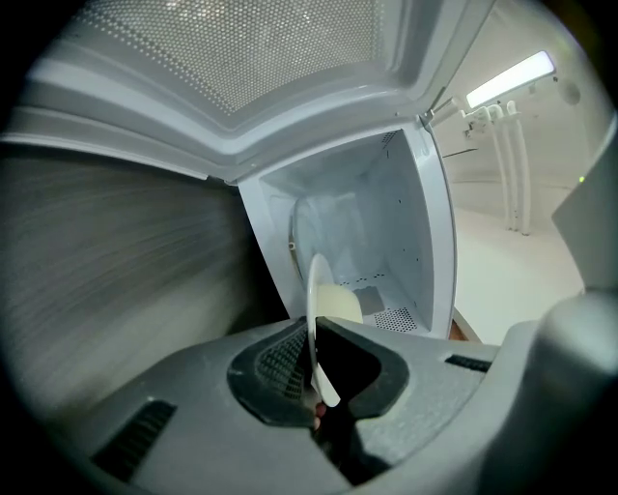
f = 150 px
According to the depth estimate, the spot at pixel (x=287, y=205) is 23.8 centimetres from the camera.
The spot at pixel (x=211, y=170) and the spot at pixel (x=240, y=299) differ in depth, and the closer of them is the spot at pixel (x=211, y=170).
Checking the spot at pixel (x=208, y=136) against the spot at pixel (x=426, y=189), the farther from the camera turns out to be the spot at pixel (x=426, y=189).
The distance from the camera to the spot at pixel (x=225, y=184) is 16.6 centimetres.
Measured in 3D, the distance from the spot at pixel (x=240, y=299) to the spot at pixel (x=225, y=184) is 14.4 centimetres.
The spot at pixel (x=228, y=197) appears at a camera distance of 16.9 centimetres.
